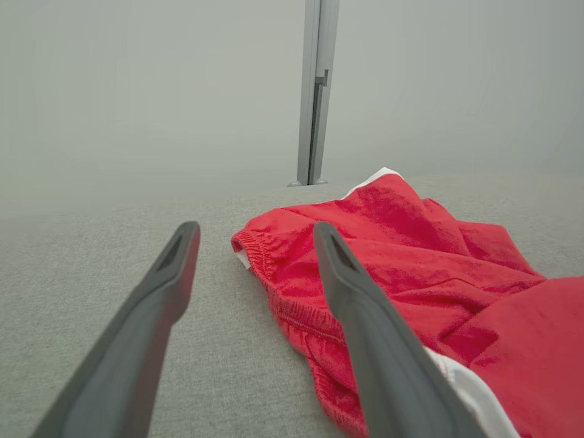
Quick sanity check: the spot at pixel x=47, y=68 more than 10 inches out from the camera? yep
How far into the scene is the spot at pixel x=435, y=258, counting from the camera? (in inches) about 9.7 inches
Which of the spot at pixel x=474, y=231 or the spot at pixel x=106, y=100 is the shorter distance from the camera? the spot at pixel x=474, y=231
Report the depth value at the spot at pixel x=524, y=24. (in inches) about 27.6 inches
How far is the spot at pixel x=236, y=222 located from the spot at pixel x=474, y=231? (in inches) about 9.3 inches
